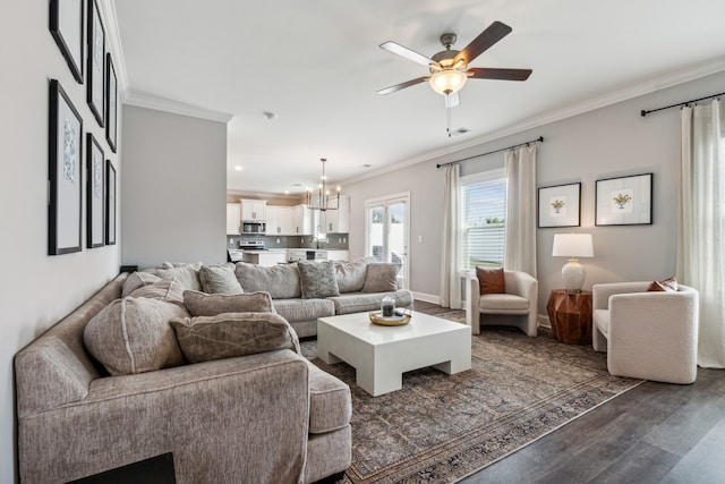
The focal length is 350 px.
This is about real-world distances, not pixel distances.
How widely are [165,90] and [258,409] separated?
3626 millimetres

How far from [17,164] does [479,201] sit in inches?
204

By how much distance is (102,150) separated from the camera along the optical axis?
2.34 m

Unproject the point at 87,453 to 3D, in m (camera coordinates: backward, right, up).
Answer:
(-1.00, -0.79, -0.61)

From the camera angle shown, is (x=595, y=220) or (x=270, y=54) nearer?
(x=270, y=54)

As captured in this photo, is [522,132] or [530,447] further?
[522,132]

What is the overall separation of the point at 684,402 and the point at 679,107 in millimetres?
2696

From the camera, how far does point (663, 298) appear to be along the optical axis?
2.67 m

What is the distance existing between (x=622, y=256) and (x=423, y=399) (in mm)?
2868

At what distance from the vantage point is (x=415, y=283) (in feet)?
21.4

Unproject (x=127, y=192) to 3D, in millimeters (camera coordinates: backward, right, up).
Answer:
(-3803, -2579, 547)

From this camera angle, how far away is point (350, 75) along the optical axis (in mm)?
3273

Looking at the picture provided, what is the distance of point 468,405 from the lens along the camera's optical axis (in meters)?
2.32

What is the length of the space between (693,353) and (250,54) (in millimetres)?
4229

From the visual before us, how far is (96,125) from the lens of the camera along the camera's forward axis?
2227 millimetres

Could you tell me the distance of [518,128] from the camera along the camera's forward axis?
15.4 ft

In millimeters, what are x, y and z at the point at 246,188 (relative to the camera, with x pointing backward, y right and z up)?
(-9734, -3261, 1495)

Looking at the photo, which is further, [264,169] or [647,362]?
[264,169]

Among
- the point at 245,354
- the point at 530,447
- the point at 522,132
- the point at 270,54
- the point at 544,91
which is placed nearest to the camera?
the point at 245,354

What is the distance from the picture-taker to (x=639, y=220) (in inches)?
141

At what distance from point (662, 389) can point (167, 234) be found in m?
4.85

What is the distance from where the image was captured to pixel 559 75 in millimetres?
3305

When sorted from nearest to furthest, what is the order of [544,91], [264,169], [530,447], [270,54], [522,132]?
[530,447] → [270,54] → [544,91] → [522,132] → [264,169]
